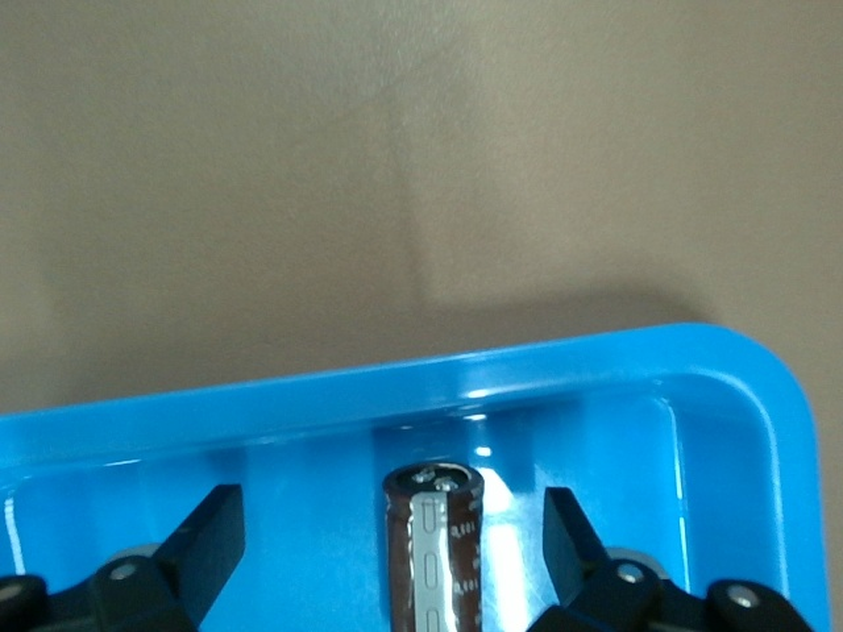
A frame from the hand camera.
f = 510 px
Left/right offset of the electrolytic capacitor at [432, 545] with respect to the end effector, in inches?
right 0.5 in
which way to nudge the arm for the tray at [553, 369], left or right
right
